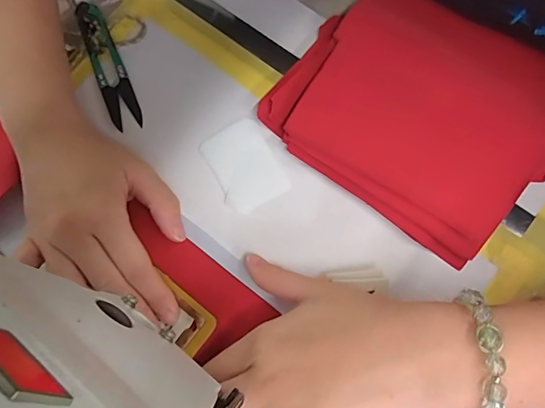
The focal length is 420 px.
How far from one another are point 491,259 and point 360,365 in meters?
0.123

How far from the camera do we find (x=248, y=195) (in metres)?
0.291

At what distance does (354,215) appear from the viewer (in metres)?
0.281

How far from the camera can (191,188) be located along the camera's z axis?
29.1 cm

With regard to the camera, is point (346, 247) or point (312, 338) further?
point (346, 247)

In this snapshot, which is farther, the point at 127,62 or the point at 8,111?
the point at 127,62

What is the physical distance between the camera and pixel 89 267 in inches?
9.81

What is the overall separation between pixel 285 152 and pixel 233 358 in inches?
5.51

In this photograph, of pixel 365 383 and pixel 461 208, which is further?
pixel 461 208

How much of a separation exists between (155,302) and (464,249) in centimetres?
19.6

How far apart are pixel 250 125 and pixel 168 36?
0.104 m

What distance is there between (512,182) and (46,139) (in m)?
0.294

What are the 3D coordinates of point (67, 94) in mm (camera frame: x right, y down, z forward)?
(-138, -74, 294)

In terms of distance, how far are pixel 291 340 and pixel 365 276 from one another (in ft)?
0.222

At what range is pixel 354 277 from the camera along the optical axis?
0.259 m

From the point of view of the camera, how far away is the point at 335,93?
0.281 m

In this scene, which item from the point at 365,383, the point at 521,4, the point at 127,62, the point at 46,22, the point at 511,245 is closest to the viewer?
the point at 365,383

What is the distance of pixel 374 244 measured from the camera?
274 mm

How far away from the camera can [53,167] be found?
0.268m

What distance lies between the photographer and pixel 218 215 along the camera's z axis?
0.940 feet

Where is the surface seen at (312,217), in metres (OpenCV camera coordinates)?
(0.027, 0.010, 0.283)

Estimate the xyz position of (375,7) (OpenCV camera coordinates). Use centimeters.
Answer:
(7.3, -13.8, 29.9)

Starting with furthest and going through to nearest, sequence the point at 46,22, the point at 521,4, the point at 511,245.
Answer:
the point at 46,22 → the point at 511,245 → the point at 521,4
